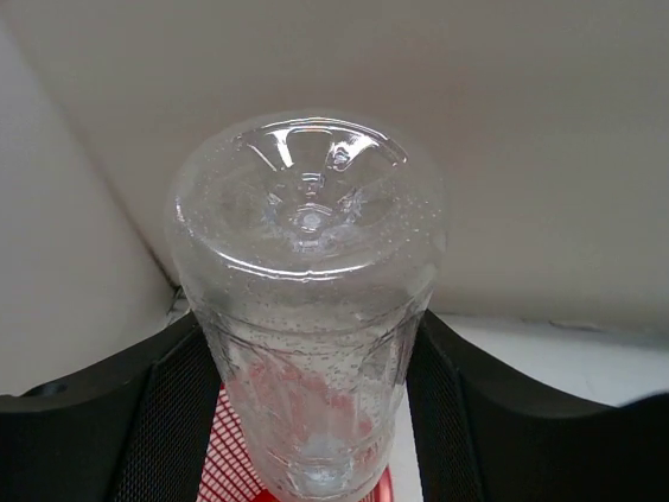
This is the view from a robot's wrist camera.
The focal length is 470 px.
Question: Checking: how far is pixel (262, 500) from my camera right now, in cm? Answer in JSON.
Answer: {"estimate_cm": 54.6}

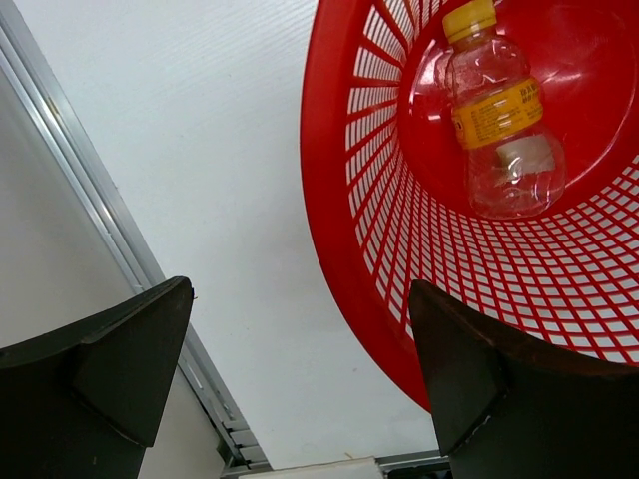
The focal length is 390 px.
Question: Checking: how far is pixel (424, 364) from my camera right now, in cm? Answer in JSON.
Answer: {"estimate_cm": 12.9}

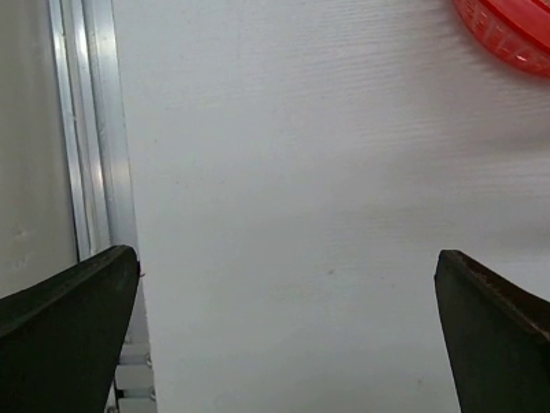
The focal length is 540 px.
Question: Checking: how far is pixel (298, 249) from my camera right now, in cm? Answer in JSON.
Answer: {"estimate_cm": 40.8}

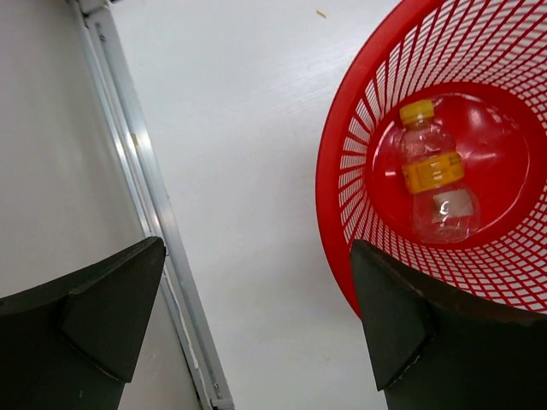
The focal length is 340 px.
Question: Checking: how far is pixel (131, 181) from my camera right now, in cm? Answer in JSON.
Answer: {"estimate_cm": 48.8}

